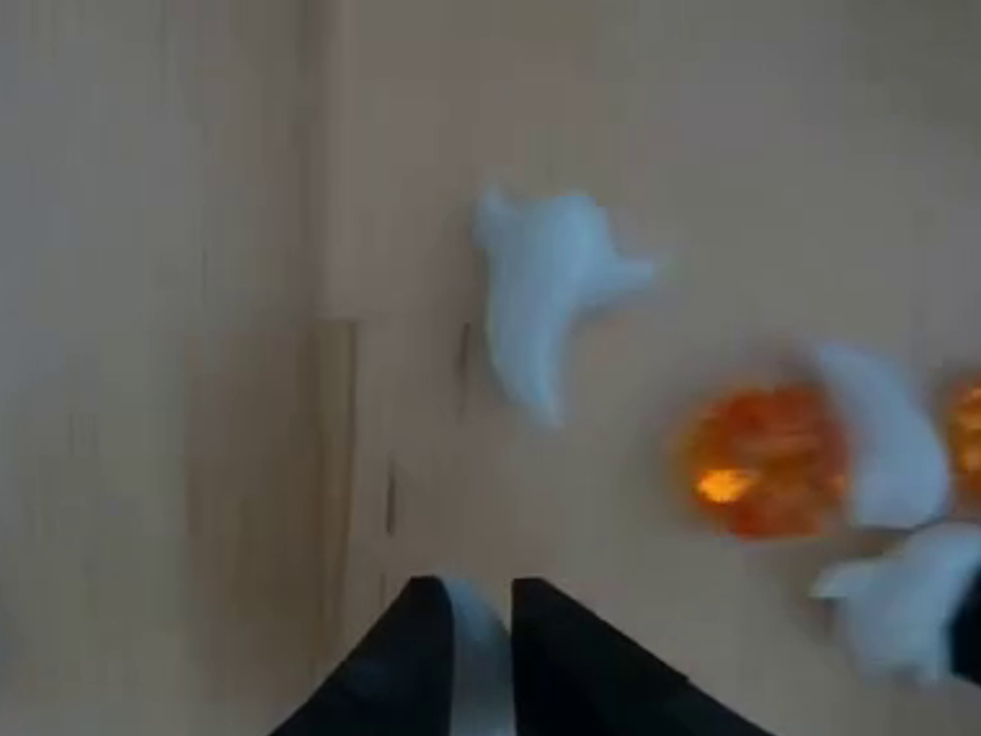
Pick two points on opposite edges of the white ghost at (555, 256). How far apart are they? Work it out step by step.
Actual span: about 2.5 cm
Edge pixels: (490, 357), (591, 201)
Apparent span = sqrt((591 - 490)^2 + (357 - 201)^2) = 186 px
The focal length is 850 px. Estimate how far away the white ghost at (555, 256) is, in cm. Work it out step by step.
Distance = focal length * actual span / apparent span = 850 * 2.5 / 186 = 11.4 cm
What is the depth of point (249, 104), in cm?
11.4
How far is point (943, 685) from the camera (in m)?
0.134
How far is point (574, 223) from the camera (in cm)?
11.2
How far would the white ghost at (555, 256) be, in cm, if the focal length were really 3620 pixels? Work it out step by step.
Distance = focal length * actual span / apparent span = 3620 * 2.5 / 186 = 48.7 cm
